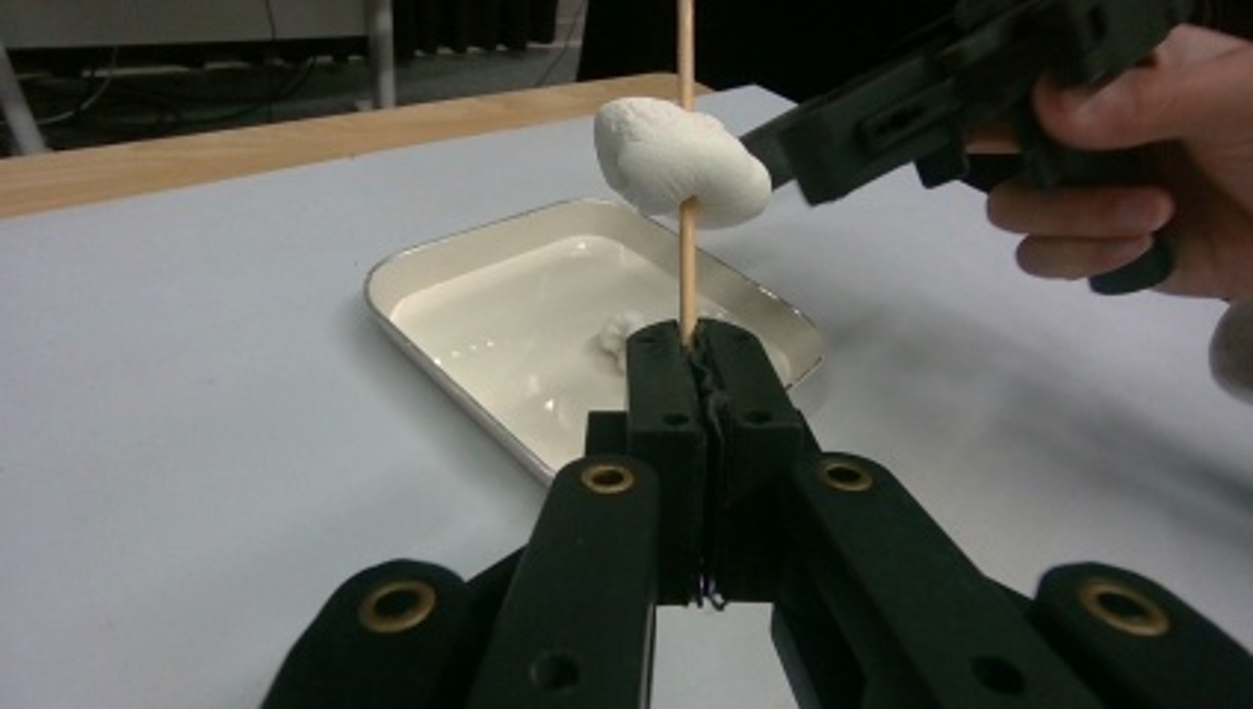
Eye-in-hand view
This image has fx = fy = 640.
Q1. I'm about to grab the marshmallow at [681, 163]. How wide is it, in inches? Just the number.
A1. 0.6

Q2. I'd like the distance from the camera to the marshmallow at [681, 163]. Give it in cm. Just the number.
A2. 8.7

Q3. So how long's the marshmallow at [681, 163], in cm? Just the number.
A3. 2.6

